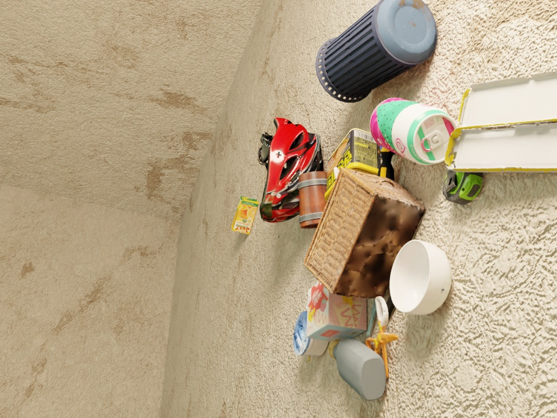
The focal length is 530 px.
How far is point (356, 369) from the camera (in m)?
0.860
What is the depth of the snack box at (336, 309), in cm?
96.2
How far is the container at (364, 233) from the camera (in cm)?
87.4
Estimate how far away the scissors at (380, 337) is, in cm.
84.5
